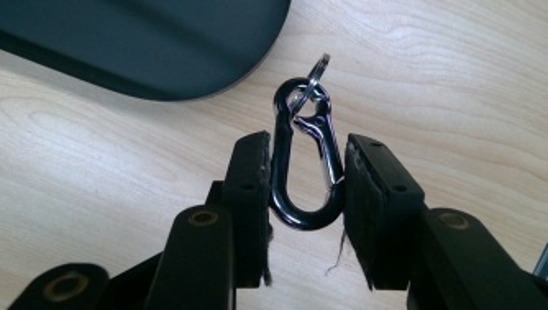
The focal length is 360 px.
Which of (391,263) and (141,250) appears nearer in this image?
(391,263)

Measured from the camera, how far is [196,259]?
2.41 inches

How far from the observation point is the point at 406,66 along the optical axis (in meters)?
0.25

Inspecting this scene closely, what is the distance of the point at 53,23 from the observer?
9.02 inches

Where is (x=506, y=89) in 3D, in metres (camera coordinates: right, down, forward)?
(0.168, -0.048, 0.254)

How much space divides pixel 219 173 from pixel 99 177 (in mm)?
81

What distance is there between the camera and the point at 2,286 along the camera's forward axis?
24.7 cm

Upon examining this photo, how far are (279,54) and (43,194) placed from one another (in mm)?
185

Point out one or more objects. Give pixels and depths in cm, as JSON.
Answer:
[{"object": "clip", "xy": [307, 158], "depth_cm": 25.1}]

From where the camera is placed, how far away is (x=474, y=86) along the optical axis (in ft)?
0.83

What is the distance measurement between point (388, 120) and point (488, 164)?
0.274ft

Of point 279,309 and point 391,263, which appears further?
point 279,309

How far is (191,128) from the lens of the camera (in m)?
0.24

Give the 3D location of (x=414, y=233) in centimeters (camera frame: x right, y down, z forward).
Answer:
(3.0, 1.7, 7.6)

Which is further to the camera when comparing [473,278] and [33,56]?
[33,56]

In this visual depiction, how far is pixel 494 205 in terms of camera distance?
26.3 centimetres

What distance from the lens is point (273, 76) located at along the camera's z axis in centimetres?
24.3

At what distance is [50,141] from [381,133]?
22.6 centimetres
